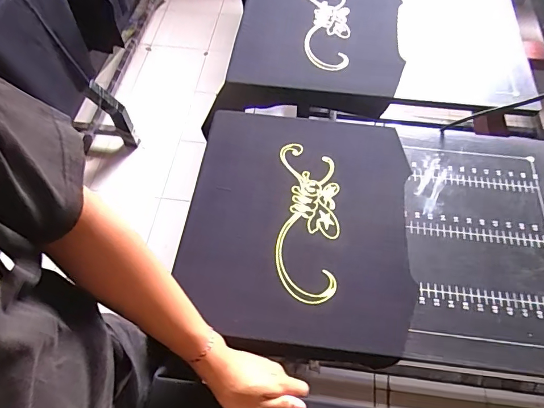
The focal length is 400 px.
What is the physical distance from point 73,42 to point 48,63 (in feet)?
0.404

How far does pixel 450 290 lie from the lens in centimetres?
57.0

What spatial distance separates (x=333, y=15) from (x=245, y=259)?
2.006 ft

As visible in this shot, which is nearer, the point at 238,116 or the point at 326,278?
the point at 326,278

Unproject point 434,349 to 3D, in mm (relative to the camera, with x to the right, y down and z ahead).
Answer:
(217, 194, 532)

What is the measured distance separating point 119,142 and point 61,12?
0.812 metres

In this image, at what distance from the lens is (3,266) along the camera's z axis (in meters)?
0.276

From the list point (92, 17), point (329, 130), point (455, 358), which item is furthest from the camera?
point (92, 17)

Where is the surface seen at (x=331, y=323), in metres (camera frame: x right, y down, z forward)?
(0.082, 0.163, 0.548)

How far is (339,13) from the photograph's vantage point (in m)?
0.891

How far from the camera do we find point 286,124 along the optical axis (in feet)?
2.491

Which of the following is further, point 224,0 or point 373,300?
point 224,0

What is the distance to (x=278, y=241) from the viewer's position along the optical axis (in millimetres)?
627

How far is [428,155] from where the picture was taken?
0.695 m

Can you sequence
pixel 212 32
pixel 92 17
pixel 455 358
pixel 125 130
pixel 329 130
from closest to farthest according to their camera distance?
pixel 455 358 < pixel 329 130 < pixel 92 17 < pixel 125 130 < pixel 212 32

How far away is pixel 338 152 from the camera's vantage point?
708 millimetres

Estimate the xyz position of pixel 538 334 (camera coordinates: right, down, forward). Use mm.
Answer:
(363, 178, 540)

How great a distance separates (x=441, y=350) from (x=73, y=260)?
46.7cm

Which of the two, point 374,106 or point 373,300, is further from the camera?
point 374,106

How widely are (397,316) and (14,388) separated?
44.4 centimetres

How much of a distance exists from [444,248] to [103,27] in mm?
1240

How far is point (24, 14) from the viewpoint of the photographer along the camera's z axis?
1.059 m

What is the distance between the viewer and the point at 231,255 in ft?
2.105
